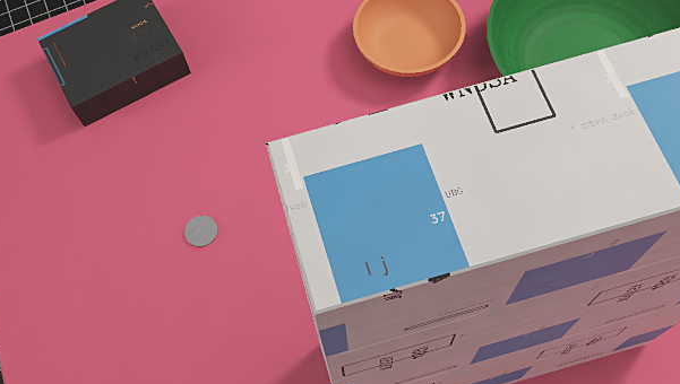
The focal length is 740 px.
Q1. Give me the range from the camera to pixel 405,180. (Unit: cm)
A1. 22.1

Q2. For my depth test, please say which of pixel 479,368 and the box at 113,57 is the farther object.
A2. box at 113,57

Q3. How long would a straight line from pixel 405,180 to the coin at 200,230 be in cm?
A3. 31.2

Q4. Checking: how far is pixel 587,6 from my camera right now in cm?
A4. 56.6

Q5. Which is nearer to the camera, would you say: pixel 636,367 or pixel 645,70?
A5. pixel 645,70

Q6. What is the distance between the camera and the bowl at 409,28 in cm?
A6. 56.9

